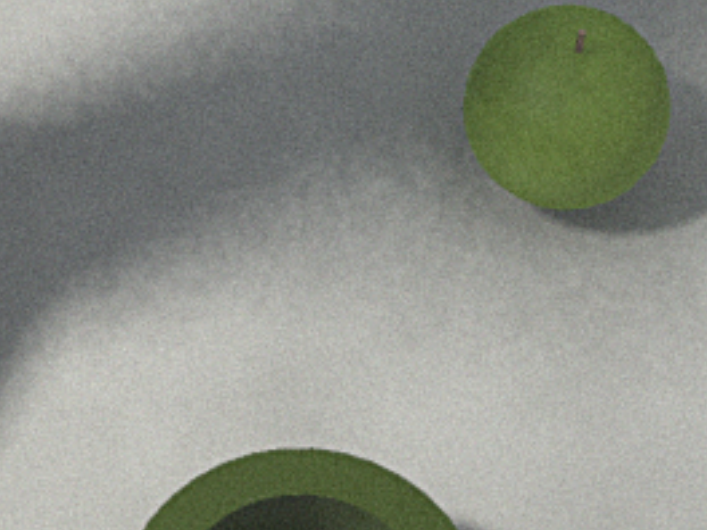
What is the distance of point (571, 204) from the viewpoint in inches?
28.57

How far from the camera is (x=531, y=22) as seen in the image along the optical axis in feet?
2.360

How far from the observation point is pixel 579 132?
2.306 ft

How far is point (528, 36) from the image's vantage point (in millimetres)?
715

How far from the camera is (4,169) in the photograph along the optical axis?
75.2cm

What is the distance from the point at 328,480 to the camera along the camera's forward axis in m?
0.644

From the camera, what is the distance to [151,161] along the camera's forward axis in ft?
2.481
